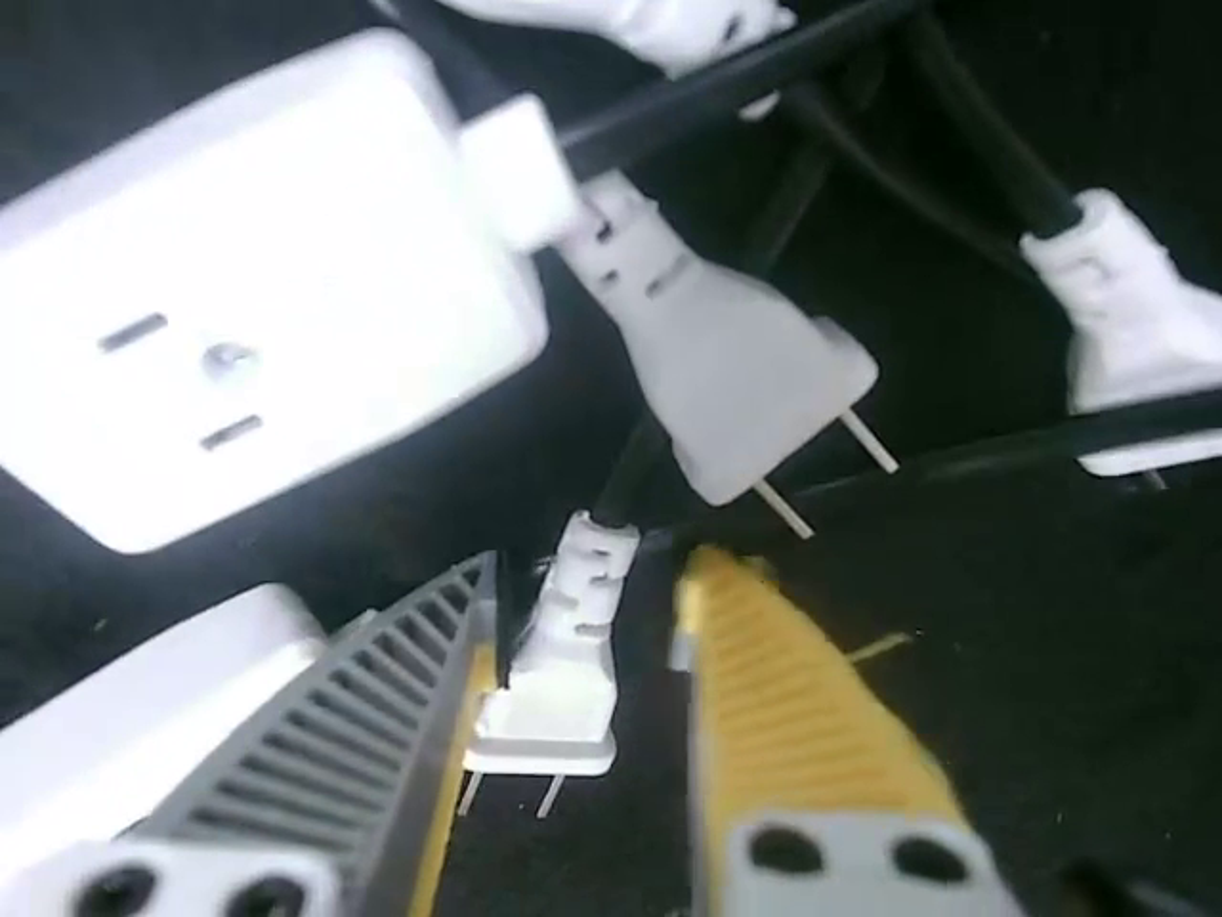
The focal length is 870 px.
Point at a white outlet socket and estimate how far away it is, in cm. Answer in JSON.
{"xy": [247, 287], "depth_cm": 7.4}
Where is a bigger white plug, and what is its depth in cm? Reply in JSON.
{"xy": [736, 381], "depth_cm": 9.4}
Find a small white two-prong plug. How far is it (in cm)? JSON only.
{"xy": [560, 667], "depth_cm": 12.2}
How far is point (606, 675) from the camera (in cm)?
12.3
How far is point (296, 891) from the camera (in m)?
0.07
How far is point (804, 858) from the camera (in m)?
0.08
